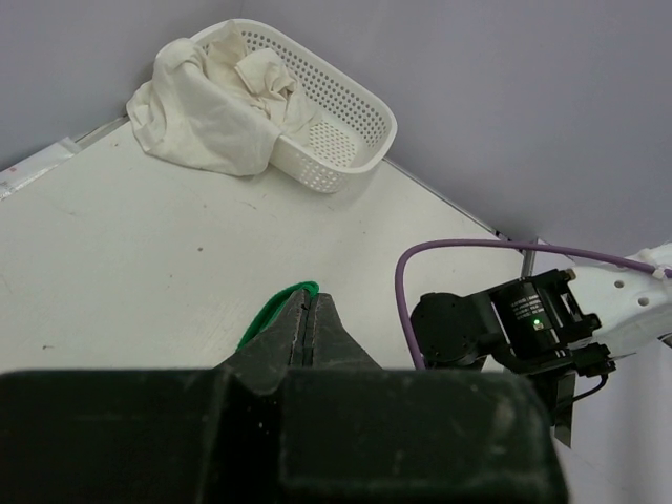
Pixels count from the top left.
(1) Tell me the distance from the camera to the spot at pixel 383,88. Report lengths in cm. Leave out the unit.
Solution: 77.3
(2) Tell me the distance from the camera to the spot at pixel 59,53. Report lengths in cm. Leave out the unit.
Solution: 49.3
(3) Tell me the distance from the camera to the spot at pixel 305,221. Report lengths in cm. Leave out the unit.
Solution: 65.3
